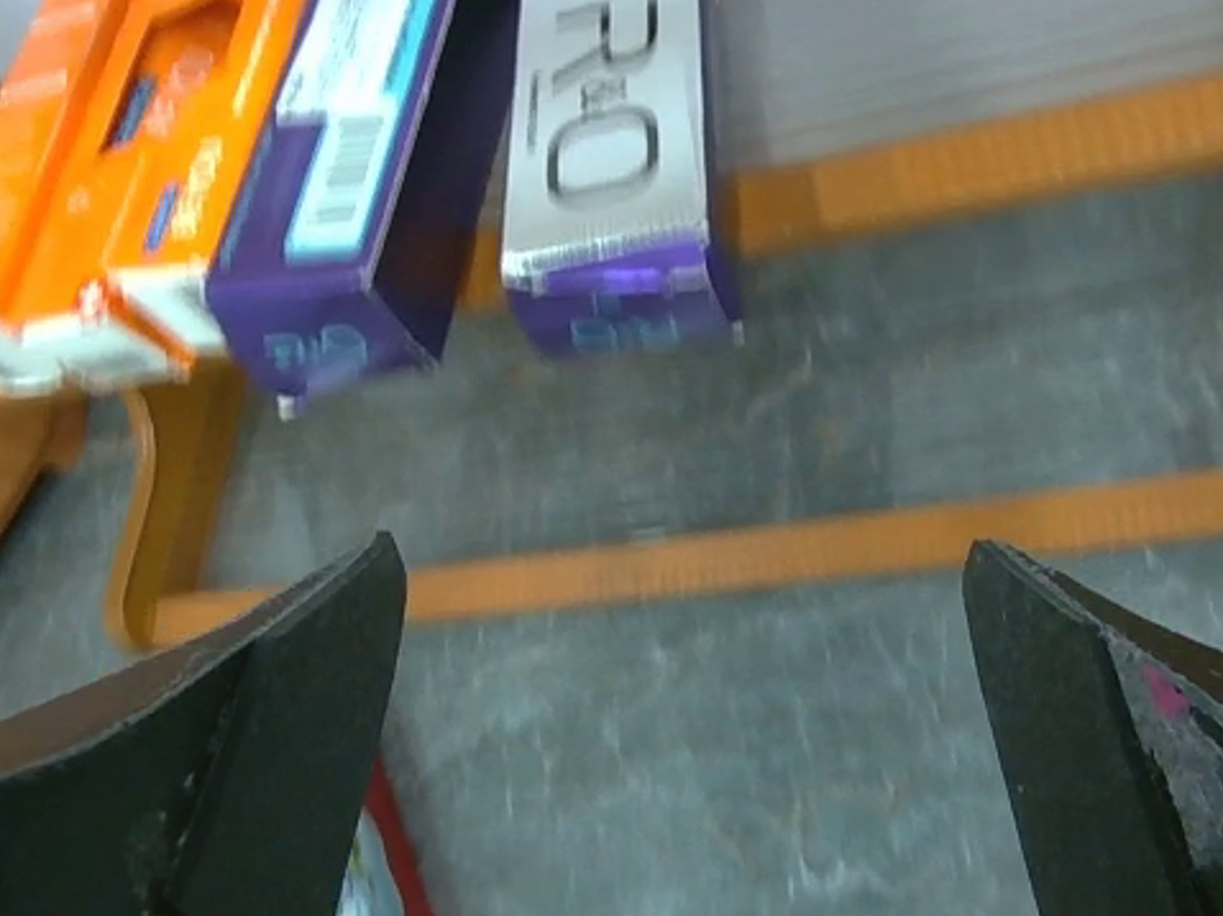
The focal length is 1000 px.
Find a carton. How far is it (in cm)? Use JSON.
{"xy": [612, 254], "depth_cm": 20.6}
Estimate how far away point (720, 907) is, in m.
0.329
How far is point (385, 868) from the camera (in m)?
0.348
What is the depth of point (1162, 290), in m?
0.379
